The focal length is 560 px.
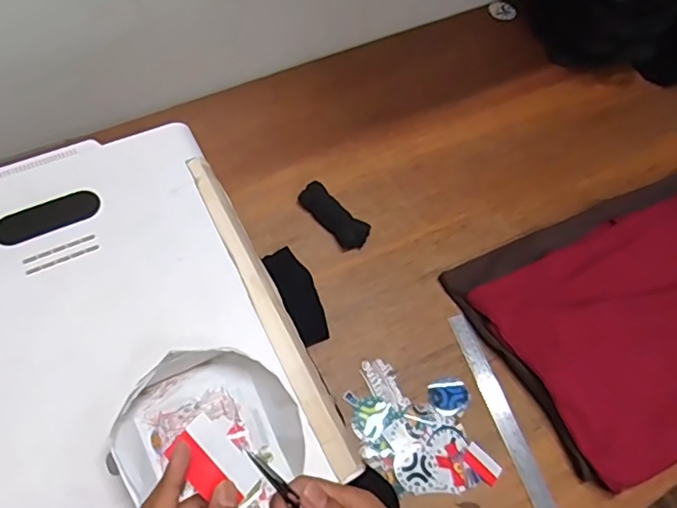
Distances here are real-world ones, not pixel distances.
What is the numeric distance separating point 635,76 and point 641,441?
2.412ft

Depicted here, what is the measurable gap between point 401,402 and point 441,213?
12.93 inches

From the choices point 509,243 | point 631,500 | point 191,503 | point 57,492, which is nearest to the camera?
point 191,503

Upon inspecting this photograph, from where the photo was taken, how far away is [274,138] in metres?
0.958

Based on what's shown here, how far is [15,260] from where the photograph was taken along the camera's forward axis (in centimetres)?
62.9

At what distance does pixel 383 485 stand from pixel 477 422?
0.619 ft

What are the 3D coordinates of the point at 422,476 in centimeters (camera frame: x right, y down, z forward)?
(10.9, 28.9, 72.7)

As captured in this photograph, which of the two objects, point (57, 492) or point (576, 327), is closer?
point (57, 492)

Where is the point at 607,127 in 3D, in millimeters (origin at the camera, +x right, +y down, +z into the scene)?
(504, -237, 1062)

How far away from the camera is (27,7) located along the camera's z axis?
977 millimetres

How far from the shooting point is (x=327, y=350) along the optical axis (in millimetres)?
797

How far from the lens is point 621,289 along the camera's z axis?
0.884 meters

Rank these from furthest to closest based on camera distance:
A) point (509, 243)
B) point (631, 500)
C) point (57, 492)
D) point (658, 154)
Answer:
point (658, 154), point (509, 243), point (631, 500), point (57, 492)

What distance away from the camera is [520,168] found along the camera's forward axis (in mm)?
998

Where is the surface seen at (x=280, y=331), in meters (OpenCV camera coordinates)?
(-0.066, 0.088, 0.629)

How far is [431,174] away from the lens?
97.4 centimetres

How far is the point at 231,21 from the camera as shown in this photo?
3.342 ft

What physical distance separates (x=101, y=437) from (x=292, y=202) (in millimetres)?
475

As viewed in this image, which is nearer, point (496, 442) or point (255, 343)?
point (255, 343)

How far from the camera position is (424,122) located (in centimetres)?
101.9

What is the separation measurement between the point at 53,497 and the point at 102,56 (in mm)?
822

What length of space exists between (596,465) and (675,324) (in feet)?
0.944

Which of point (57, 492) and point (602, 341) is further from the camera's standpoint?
point (602, 341)
